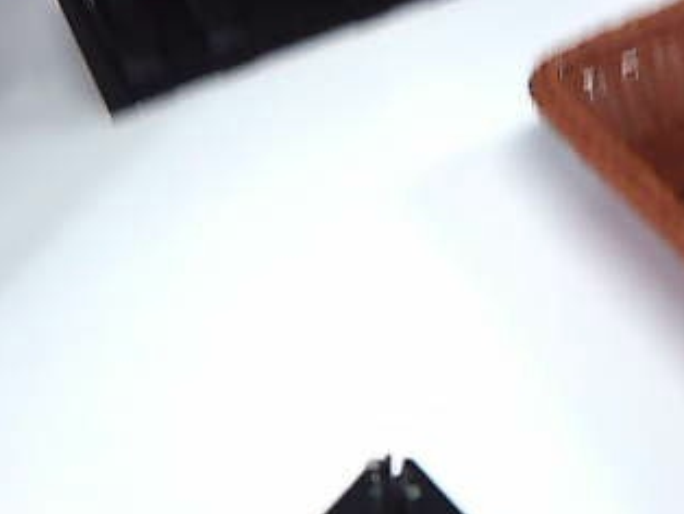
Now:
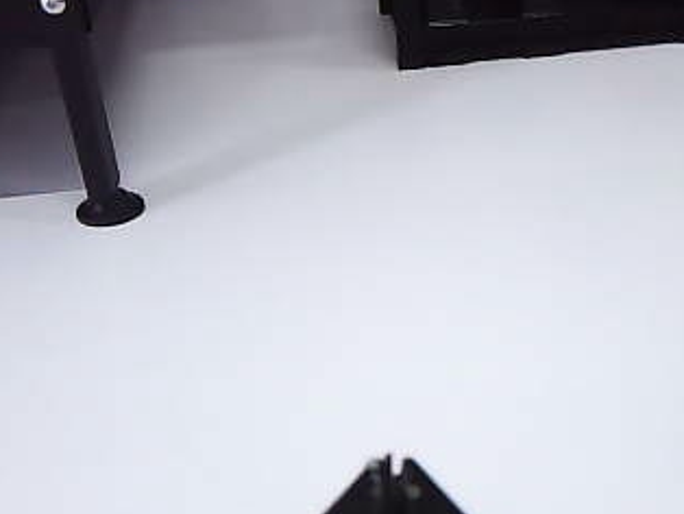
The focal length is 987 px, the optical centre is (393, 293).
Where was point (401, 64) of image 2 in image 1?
[111, 106]
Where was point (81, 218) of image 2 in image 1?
out of view
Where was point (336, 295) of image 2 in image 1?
[107, 422]
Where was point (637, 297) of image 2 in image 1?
[342, 364]
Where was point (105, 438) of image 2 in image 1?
out of view
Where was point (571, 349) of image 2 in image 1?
[298, 434]
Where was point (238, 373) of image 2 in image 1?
out of view
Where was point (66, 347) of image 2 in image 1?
out of view
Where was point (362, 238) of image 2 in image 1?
[117, 351]
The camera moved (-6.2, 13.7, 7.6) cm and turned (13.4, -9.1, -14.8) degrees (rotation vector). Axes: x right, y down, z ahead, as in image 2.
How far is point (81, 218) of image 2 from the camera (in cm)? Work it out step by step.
Match in image 1: out of view, so can't triangulate
Depth ≈ 42.5 cm
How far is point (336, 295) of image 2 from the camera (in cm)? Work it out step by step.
Match in image 1: (107, 422)
Lens distortion: small
Without the rotation = (107, 422) rotated by (-13.4, 9.1, 14.8) degrees = (206, 597)
Parallax in y = 597 − 295 = 302 px
Pixels from centre = 597 − 293 = 304 px
Depth = (focal length × move down − pixels from centre × move ahead) ÷ parallax = (987 × 13.7 − 304 × 7.6) ÷ 302 = (13521.9 − 2310.4) ÷ 302 = 11211.5 ÷ 302 = 37.1 cm
